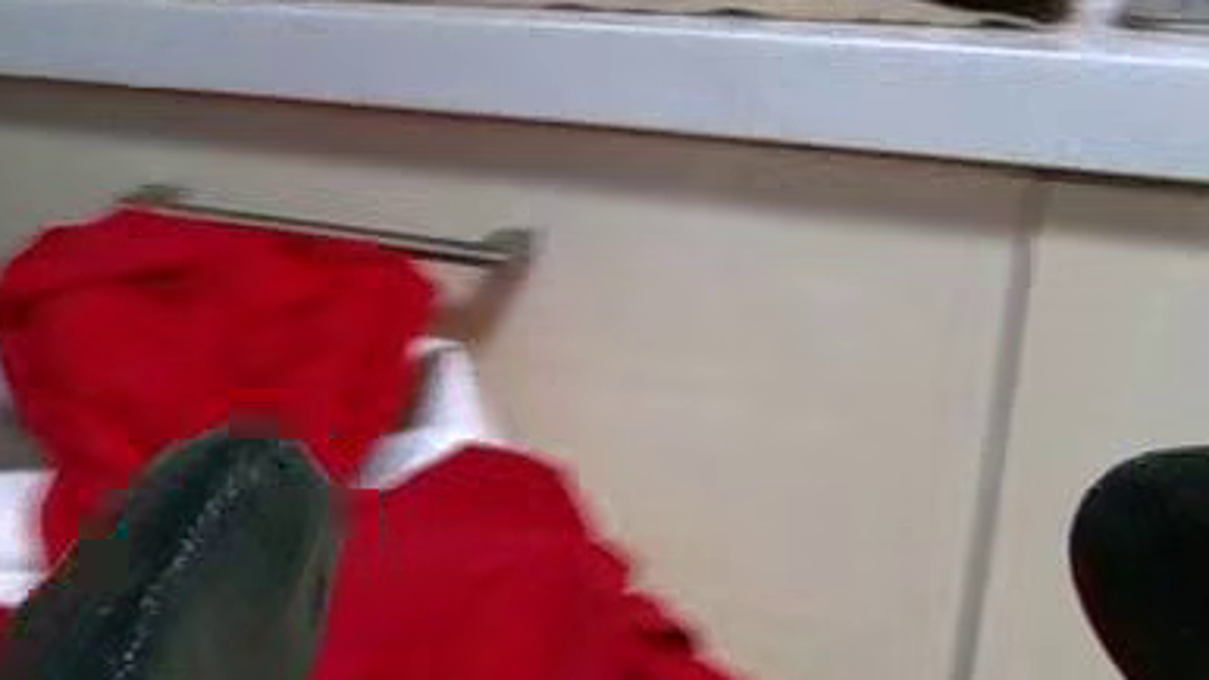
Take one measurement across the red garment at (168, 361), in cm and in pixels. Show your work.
Physical size ~ 12.6 cm
Edge pixels: (16, 403), (430, 291)
Size in the image = sqrt((430 - 16)**2 + (403 - 291)**2) = 429 px
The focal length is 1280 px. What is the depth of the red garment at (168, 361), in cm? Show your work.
Depth = focal length * physical size / size in the image = 1280 * 12.6 / 429 = 37.6 cm
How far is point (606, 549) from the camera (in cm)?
32.0
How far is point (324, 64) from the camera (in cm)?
49.1
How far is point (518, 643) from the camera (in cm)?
28.1
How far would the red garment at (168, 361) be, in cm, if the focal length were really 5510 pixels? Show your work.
Depth = focal length * physical size / size in the image = 5510 * 12.6 / 429 = 161.8 cm
